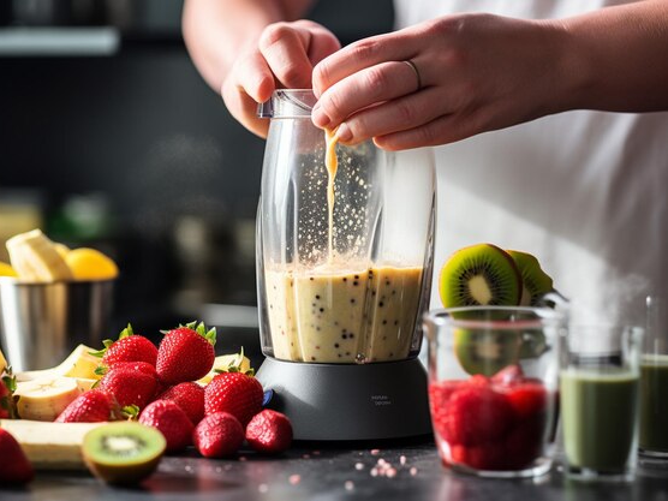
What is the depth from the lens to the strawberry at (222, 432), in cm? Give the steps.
Opposite edges: (193, 435), (244, 435)
Real size across the line of sight ≈ 3.3 cm
Apparent size = 244 − 193 = 51 px
Focal length ≈ 1490 px
Distance from the camera = focal length × real size ÷ apparent size = 1490 × 3.3 ÷ 51 = 96.4 cm
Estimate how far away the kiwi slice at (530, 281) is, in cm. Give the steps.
Opposite edges: (517, 250), (534, 305)
Real size across the line of sight ≈ 4.1 cm
Apparent size = √((534 − 517)² + (305 − 250)²) = 58 px
Distance from the camera = focal length × real size ÷ apparent size = 1490 × 4.1 ÷ 58 = 105.3 cm
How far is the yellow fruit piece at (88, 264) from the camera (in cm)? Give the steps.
Opposite edges: (66, 264), (116, 264)
Real size across the line of sight ≈ 5.0 cm
Apparent size = 116 − 66 = 50 px
Distance from the camera = focal length × real size ÷ apparent size = 1490 × 5.0 ÷ 50 = 149.0 cm
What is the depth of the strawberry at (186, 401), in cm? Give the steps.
Opposite edges: (167, 388), (203, 417)
Real size across the line of sight ≈ 3.2 cm
Apparent size = √((203 − 167)² + (417 − 388)²) = 46 px
Distance from the camera = focal length × real size ÷ apparent size = 1490 × 3.2 ÷ 46 = 103.7 cm
